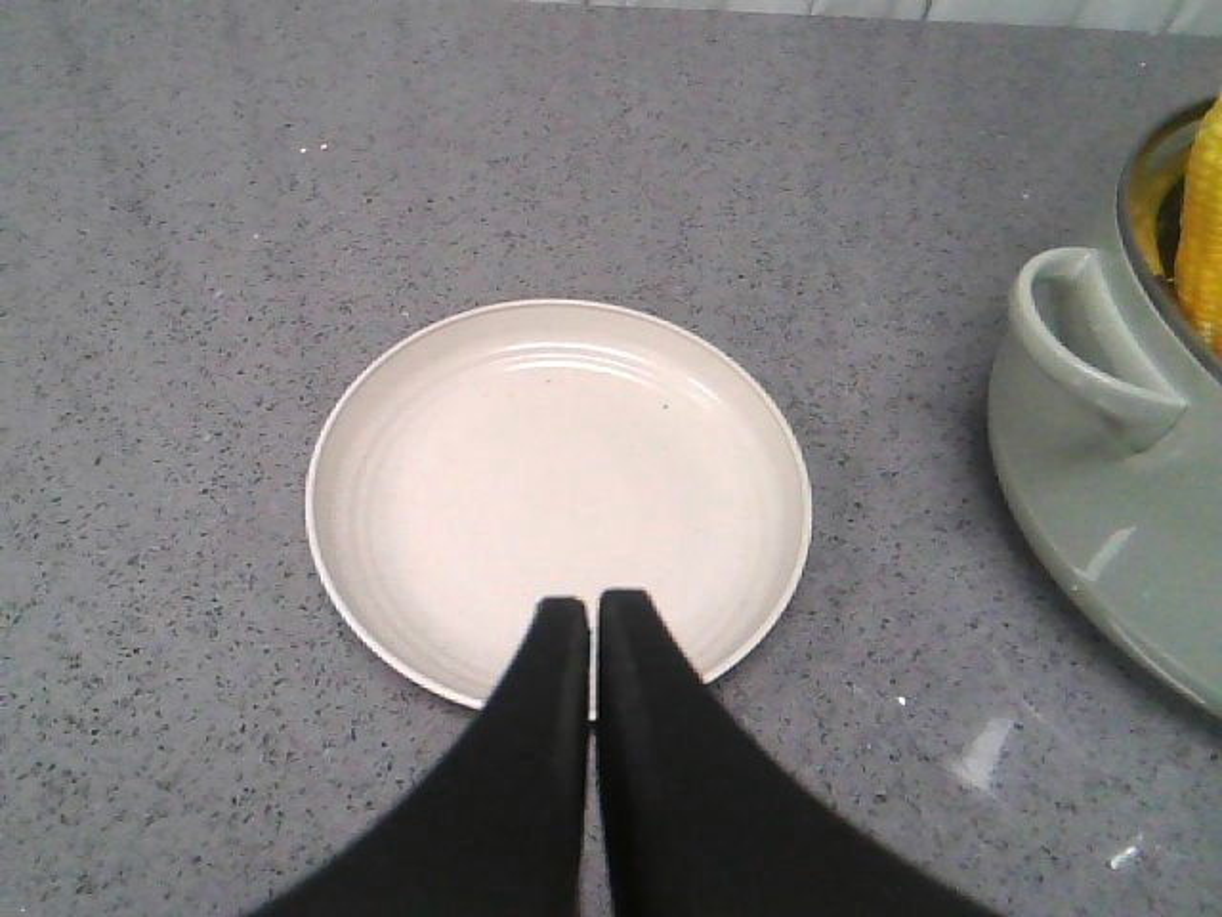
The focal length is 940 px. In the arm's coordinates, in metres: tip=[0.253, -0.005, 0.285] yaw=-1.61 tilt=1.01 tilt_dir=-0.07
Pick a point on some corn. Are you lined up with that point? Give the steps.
Corn: at (1198, 258)
Spot straight below the gripper: below the picture
Offset right in the picture ≈ 0.197 m
Offset up in the picture ≈ 0.168 m
Picture right, in the arm's axes = (cos(yaw), sin(yaw)) = (cos(-1.61), sin(-1.61)) = (-0.039, -0.999)
Picture up, in the arm's axes = (-sin(yaw), cos(yaw)) = (0.999, -0.039)
Move = offset right · picture right + offset up · picture up = 0.197 · (-0.039, -0.999) + 0.168 · (0.999, -0.039) = (0.160, -0.203) m
Target = tip + move = (0.253, -0.005) + (0.160, -0.203) = (0.413, -0.208) m
Distance to move = √(0.160² + (-0.203)²) = 0.258 m
Lined up (within 0.02 m)? 0.258 ≥ 0.02, so no
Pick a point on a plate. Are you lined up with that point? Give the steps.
Plate: at (541, 447)
Spot straight below the gripper: below the picture
Offset right in the picture ≈ -0.003 m
Offset up in the picture ≈ 0.180 m
Picture right, in the arm's axes = (cos(yaw), sin(yaw)) = (cos(-1.61), sin(-1.61)) = (-0.039, -0.999)
Picture up, in the arm's axes = (-sin(yaw), cos(yaw)) = (0.999, -0.039)
Move = offset right · picture right + offset up · picture up = -0.003 · (-0.039, -0.999) + 0.180 · (0.999, -0.039) = (0.180, -0.004) m
Target = tip + move = (0.253, -0.005) + (0.180, -0.004) = (0.433, -0.009) m
Distance to move = √(0.180² + (-0.004)²) = 0.180 m
Lined up (within 0.02 m)? 0.180 ≥ 0.02, so no
